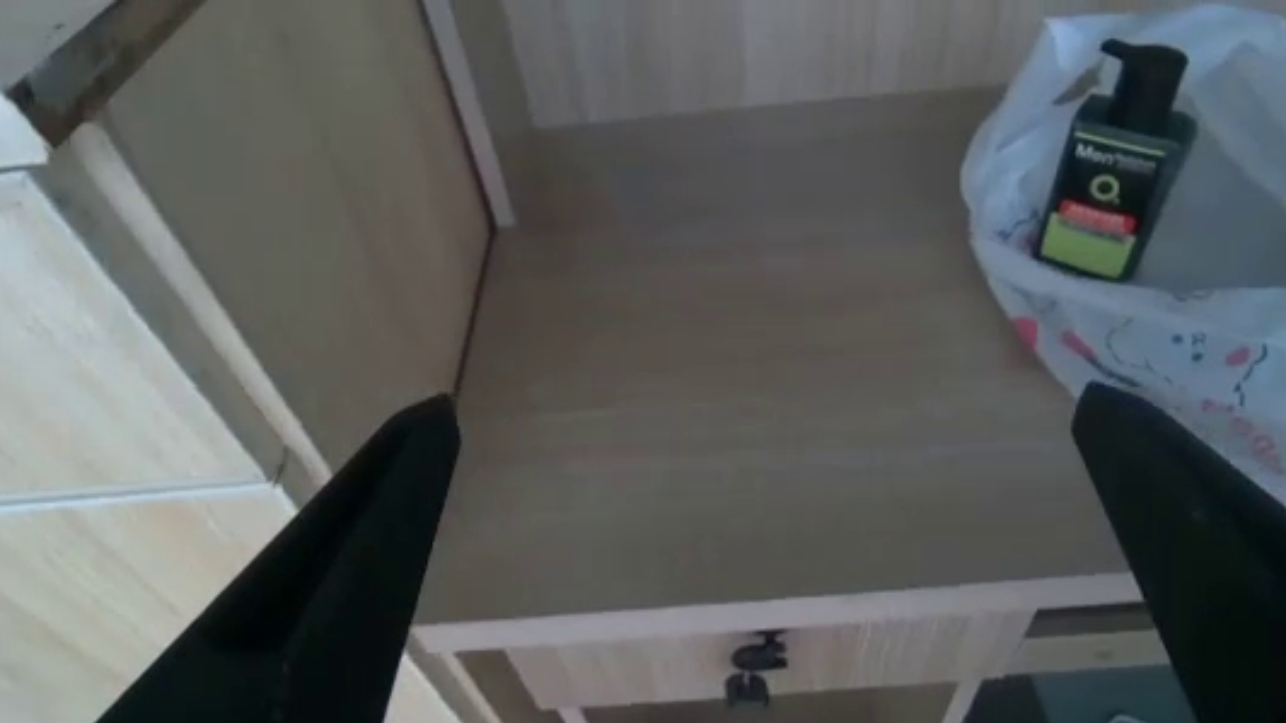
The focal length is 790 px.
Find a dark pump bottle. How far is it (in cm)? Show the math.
Position in the image: (1132, 136)
Opposite edges: (1069, 139), (1173, 179)
Size in the image = √((1173 − 1069)² + (179 − 139)²) = 111 px
Actual size ≈ 5.7 cm
Distance from the camera = focal length × actual size / size in the image = 790 × 5.7 / 111 = 40.6 cm
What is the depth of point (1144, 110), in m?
0.400
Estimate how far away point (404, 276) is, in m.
0.399
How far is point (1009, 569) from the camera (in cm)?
36.3
